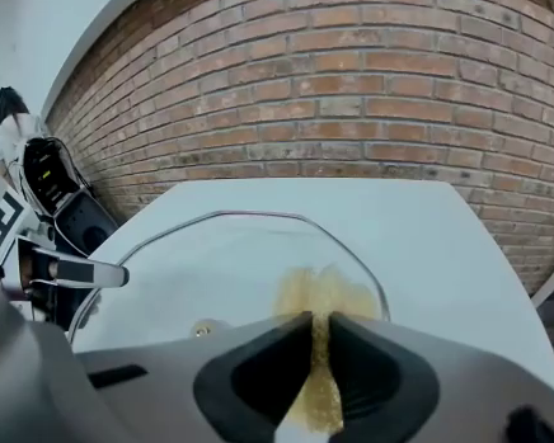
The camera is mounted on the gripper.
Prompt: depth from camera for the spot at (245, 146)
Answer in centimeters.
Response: 62.7 cm

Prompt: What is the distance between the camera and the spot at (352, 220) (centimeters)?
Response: 31.5 cm

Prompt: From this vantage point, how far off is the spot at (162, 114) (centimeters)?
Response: 67.9 cm

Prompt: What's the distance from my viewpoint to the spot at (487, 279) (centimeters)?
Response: 15.1 cm

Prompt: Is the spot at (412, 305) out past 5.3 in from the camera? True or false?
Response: True

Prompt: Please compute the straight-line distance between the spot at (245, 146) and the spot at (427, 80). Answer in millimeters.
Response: 569 mm

